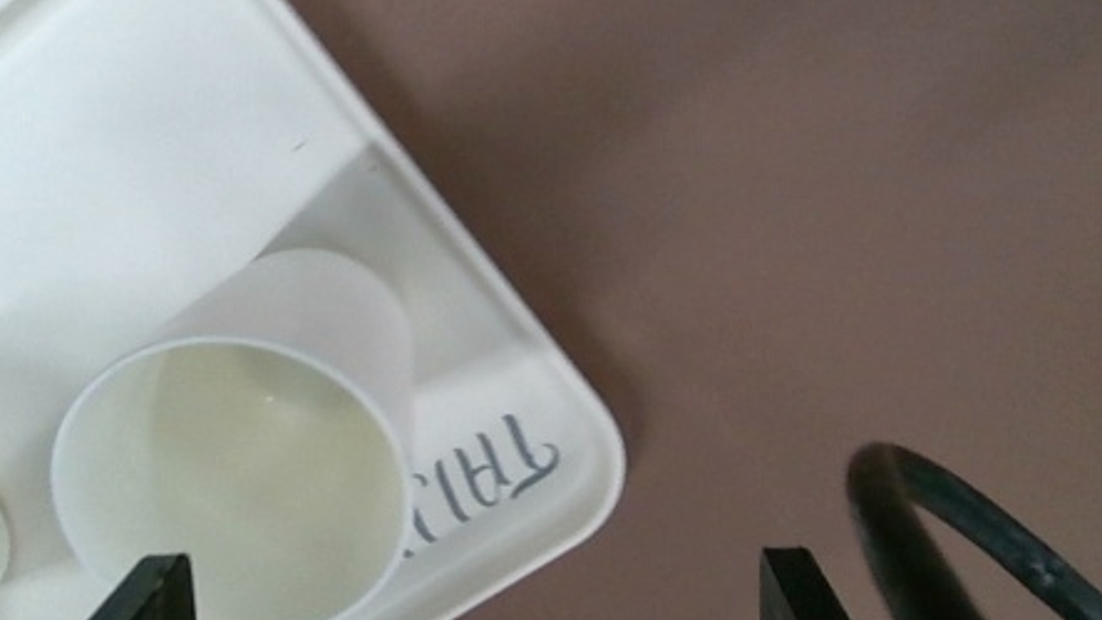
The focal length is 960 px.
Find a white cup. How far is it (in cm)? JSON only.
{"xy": [244, 440], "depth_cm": 28.8}
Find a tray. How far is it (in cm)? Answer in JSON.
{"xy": [132, 125], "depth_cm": 26.2}
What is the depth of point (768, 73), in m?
0.26
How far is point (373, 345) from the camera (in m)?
0.23
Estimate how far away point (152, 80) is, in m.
0.26
